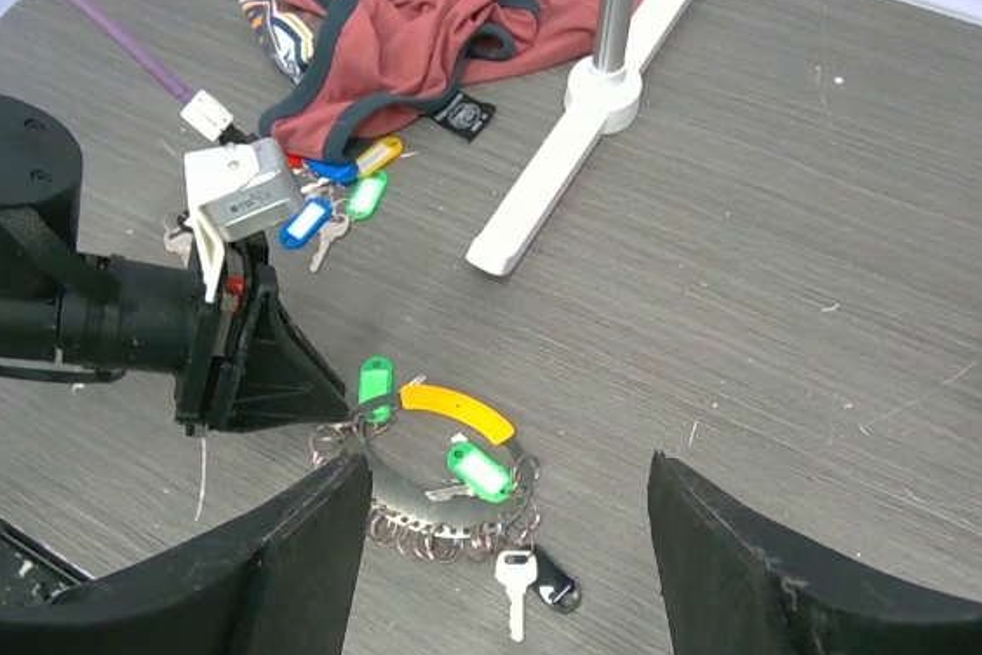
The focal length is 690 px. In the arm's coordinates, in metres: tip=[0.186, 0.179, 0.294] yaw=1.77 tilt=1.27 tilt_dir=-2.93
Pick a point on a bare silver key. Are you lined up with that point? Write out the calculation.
Bare silver key: at (516, 565)
Where the gripper would land if lowered straight down: (539, 602)
Gap right in the image ~ -0.014 m
Gap up in the image ~ 0.022 m
Image right, in the arm's axes = (cos(yaw), sin(yaw)) = (cos(1.77), sin(1.77)) = (-0.198, 0.980)
Image up, in the arm's axes = (-sin(yaw), cos(yaw)) = (-0.980, -0.198)
Move = gap right * image right + gap up * image up = -0.014 * (-0.198, 0.980) + 0.022 * (-0.980, -0.198) = (-0.019, -0.018) m
Goal = tip + move = (0.186, 0.179) + (-0.019, -0.018) = (0.167, 0.161) m
Length of the move = sqrt((-0.019)**2 + (-0.018)**2) = 0.026 m
Lined up (within 0.02 m)? 0.026 >= 0.02, so no
